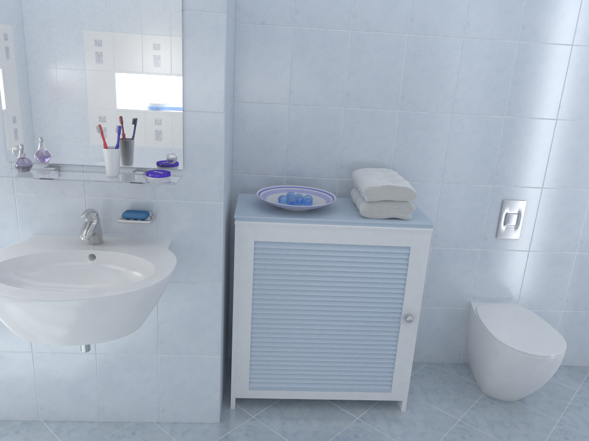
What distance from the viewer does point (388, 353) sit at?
7.45 ft

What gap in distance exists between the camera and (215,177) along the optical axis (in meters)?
1.89

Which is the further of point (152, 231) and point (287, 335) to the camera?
point (287, 335)

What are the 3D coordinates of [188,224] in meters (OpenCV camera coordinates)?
(-0.40, 0.02, 1.94)

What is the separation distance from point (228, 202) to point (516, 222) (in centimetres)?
144

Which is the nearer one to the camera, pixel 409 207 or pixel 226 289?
pixel 409 207

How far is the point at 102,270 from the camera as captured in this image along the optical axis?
183 cm

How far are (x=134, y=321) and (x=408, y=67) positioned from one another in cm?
159

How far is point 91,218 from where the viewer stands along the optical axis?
1801 mm

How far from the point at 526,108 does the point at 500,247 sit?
2.28ft

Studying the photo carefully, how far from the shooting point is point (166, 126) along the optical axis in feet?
5.98

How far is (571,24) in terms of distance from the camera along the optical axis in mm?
2278

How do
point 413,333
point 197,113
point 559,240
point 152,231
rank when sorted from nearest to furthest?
point 197,113
point 152,231
point 413,333
point 559,240

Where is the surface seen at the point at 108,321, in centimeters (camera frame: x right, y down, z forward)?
(-56, 31, 155)

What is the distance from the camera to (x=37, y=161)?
72.2 inches

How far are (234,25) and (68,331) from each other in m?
1.37

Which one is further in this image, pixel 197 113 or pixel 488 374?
pixel 488 374

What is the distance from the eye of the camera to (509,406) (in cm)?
245

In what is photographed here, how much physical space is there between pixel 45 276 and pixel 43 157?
1.41ft

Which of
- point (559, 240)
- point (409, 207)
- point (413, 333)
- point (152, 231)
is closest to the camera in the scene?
point (152, 231)

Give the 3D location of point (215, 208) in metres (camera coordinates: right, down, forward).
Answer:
(-0.30, -0.05, 1.93)

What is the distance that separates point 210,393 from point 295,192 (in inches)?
37.5

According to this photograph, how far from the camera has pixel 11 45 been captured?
1.71 m
